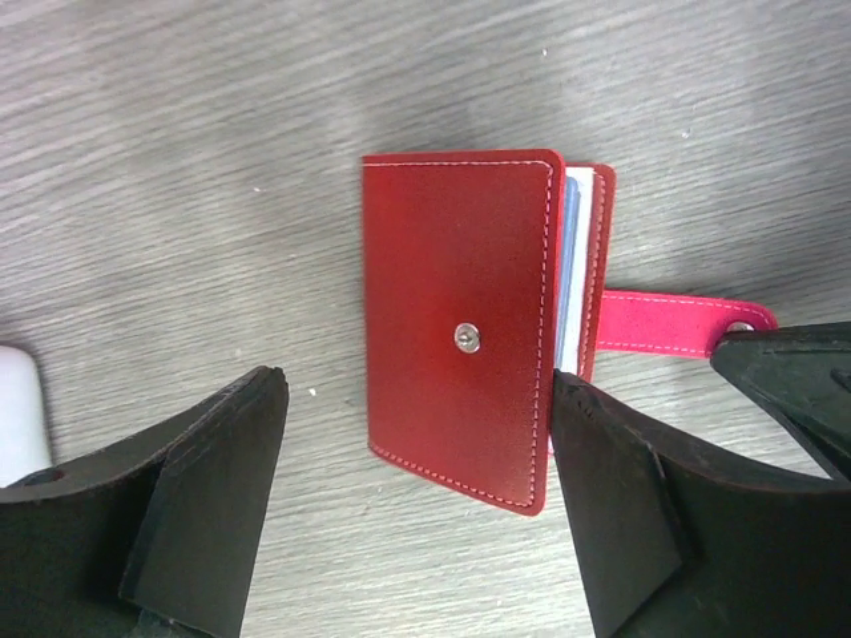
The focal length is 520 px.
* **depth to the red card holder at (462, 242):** 0.147 m.
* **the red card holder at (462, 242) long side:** 0.103 m.
